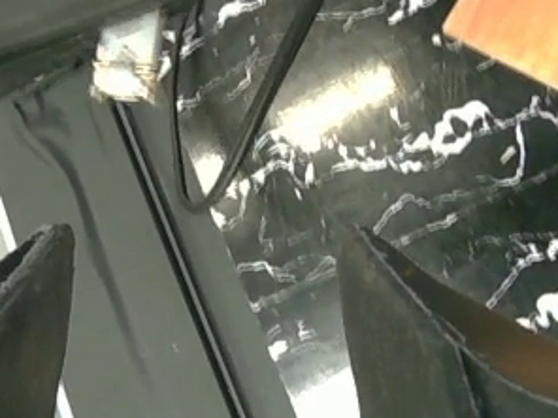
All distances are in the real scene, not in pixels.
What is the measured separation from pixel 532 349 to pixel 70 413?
52.4cm

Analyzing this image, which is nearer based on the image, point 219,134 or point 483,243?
point 483,243

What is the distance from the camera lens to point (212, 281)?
53.9cm

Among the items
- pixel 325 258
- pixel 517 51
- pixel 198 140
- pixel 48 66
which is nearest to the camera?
pixel 48 66

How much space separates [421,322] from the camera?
9.6 cm

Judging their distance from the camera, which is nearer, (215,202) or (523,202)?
(523,202)

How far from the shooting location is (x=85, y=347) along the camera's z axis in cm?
56.1

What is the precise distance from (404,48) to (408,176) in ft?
0.29

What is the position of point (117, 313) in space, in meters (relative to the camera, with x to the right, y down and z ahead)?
(-0.122, 0.078, 0.556)

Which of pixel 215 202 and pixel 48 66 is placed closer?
pixel 48 66

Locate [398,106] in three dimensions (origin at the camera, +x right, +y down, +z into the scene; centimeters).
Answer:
(8.1, -7.1, 51.0)

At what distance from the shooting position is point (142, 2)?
165 mm

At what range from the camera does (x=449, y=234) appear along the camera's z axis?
49.4cm

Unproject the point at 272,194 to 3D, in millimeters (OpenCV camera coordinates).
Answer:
(-5, -11, 531)

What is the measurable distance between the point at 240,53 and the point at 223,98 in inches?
1.43

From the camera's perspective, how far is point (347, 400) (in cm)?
50.5

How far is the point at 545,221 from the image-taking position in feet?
1.57

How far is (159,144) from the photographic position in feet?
1.84

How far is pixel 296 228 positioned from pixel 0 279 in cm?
41.7

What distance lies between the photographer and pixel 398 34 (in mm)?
514

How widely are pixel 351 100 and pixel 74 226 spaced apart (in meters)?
0.24

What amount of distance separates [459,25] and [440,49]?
0.071 feet

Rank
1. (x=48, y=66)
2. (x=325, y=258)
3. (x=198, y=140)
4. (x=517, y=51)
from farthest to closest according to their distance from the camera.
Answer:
(x=198, y=140), (x=325, y=258), (x=517, y=51), (x=48, y=66)
